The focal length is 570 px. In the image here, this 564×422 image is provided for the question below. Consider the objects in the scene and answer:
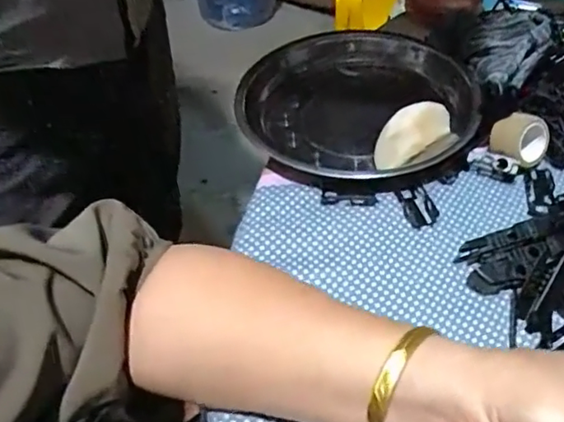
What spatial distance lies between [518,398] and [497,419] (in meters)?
0.010

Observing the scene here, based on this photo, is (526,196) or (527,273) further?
(526,196)

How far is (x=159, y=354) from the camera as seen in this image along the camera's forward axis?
0.283 metres

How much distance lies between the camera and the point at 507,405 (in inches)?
7.31

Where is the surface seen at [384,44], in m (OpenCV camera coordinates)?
(0.091, -0.144, 0.493)

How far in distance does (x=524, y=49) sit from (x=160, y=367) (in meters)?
0.331

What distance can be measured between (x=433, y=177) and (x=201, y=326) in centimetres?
21.7

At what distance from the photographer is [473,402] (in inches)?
7.70

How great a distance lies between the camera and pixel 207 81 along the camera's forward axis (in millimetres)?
2174

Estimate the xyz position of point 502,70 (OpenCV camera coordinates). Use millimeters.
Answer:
(158, -101, 394)

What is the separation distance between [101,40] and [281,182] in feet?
0.590

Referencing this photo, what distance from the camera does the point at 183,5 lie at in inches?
100.72

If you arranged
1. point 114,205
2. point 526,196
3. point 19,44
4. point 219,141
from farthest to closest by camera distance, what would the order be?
point 219,141 > point 19,44 > point 526,196 > point 114,205

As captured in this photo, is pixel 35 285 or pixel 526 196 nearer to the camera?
pixel 35 285

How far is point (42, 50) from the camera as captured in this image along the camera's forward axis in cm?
44.8

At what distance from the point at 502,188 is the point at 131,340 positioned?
27.0 cm

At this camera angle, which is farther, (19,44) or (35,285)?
(19,44)

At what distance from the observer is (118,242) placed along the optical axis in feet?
0.965

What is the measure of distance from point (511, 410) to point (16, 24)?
406mm

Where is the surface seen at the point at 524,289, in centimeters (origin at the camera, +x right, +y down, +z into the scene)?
(14.8, 4.8, 32.8)

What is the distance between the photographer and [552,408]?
180 millimetres

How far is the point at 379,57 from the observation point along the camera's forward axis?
494 millimetres

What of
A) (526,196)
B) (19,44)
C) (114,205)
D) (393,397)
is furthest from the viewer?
(19,44)
